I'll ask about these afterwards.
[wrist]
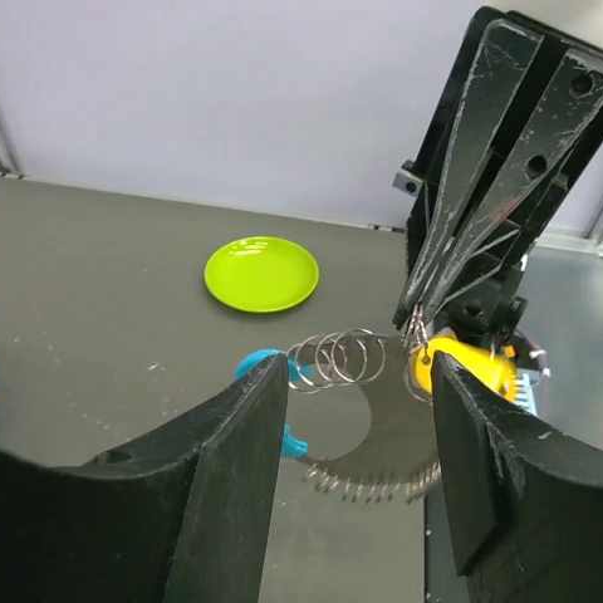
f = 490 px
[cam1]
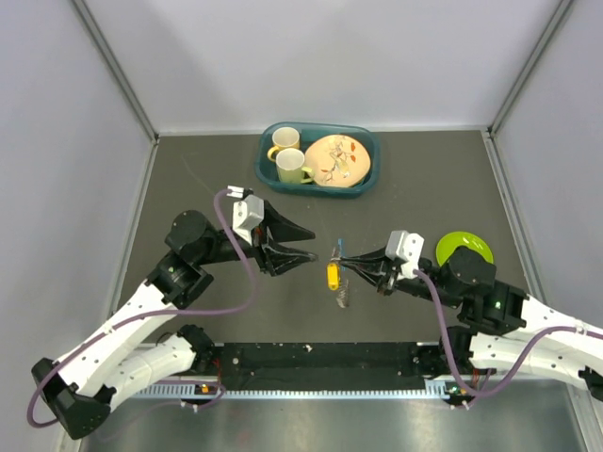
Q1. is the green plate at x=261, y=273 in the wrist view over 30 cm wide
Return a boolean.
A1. False

